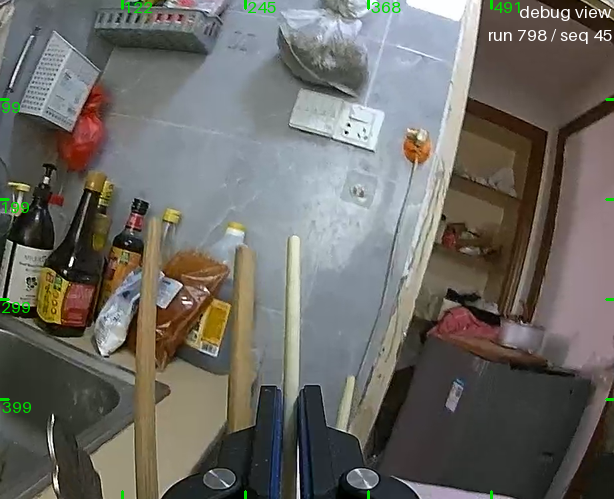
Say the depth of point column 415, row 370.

154 cm

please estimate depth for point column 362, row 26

77 cm

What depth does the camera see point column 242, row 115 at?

77 cm

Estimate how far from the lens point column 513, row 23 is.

154 cm

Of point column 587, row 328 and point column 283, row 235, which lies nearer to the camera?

point column 283, row 235

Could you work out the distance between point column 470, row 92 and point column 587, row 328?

137 cm

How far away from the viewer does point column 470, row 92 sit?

200 cm

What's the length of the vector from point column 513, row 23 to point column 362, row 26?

130 cm

